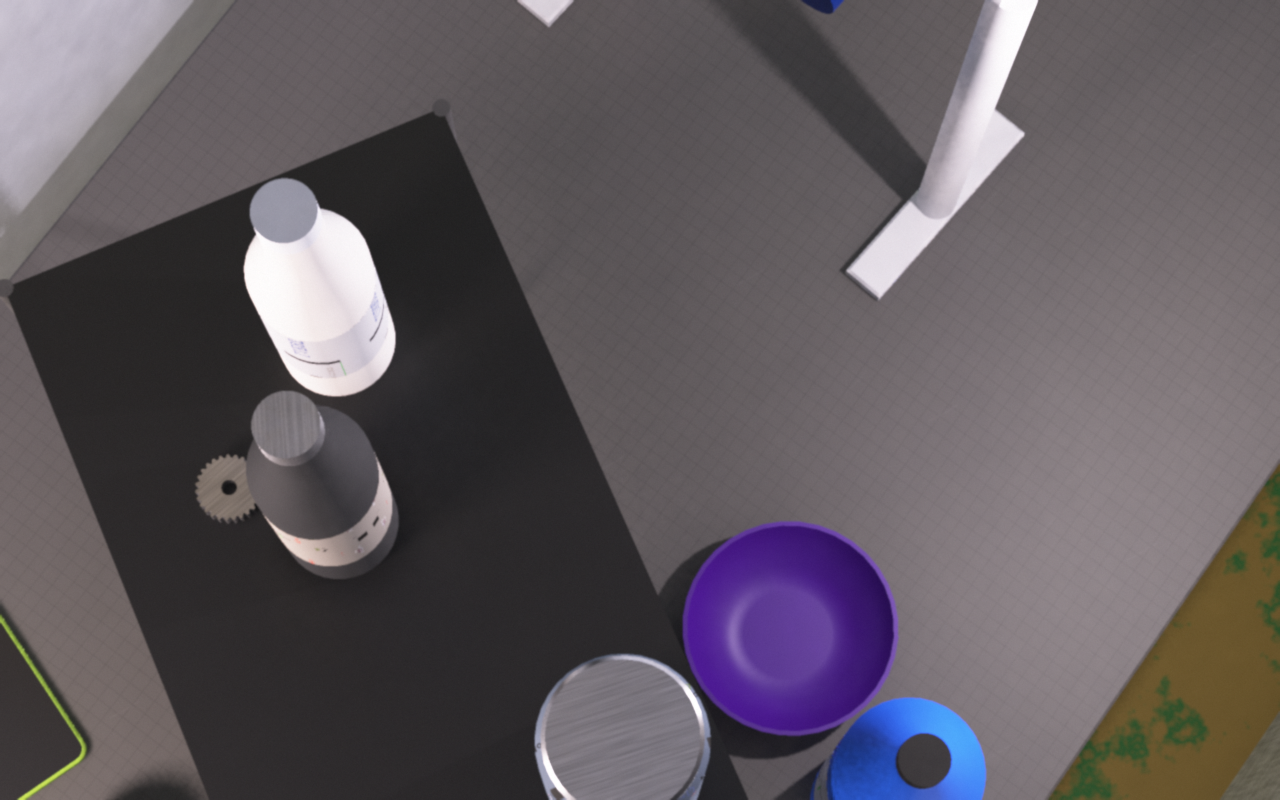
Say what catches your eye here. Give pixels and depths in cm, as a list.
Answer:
- jar (622,733): 123.2 cm
- bowl (790,628): 185.3 cm

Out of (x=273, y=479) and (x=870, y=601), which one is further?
(x=870, y=601)

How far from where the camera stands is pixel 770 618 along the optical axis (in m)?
1.854

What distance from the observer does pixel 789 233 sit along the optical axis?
192.0 cm

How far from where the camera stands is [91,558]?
186.5 cm

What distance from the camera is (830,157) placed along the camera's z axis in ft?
6.341

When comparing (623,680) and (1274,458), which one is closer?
(623,680)

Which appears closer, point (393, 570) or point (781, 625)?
point (393, 570)

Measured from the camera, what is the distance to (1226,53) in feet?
6.403

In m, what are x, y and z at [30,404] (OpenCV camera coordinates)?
(-0.422, 0.003, 1.889)

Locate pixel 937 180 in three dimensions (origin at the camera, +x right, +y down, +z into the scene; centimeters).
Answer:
(20.0, -14.7, 183.2)

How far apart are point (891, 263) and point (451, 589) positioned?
603 mm

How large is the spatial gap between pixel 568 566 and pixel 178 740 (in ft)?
1.751

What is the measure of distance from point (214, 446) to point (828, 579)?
1.869 feet

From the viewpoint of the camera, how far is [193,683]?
138.8 centimetres

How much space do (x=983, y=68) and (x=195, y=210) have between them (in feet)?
1.574

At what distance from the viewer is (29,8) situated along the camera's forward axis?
5.730 feet

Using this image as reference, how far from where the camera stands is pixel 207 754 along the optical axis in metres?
1.380
